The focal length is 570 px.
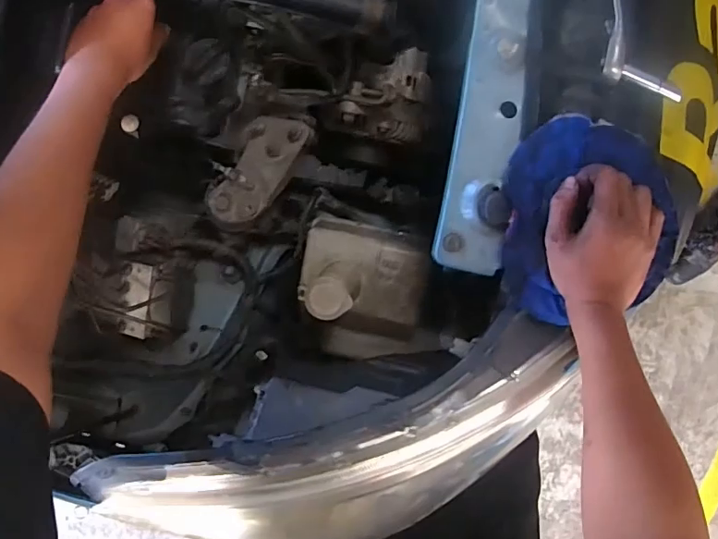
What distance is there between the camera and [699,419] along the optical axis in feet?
4.01

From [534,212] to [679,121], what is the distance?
0.17 m

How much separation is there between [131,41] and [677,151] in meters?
0.50

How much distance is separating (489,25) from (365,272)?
0.32m

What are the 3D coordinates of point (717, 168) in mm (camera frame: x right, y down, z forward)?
(805, -219, 1062)

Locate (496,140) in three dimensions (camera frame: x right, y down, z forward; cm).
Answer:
(12.7, -11.6, 49.8)

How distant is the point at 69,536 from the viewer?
1570mm

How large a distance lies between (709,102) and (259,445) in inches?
21.32

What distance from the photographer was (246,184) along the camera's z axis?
631mm

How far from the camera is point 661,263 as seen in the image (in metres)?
0.48

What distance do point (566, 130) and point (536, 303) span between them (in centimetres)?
16.0

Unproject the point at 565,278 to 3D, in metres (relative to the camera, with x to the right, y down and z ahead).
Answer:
(0.183, 0.007, 0.479)

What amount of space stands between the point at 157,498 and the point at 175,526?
40 millimetres

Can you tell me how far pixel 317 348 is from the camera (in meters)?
0.72

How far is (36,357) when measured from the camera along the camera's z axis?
0.27 metres

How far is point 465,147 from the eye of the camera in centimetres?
50.1

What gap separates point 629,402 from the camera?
1.212ft

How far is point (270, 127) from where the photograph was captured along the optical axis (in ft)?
2.06
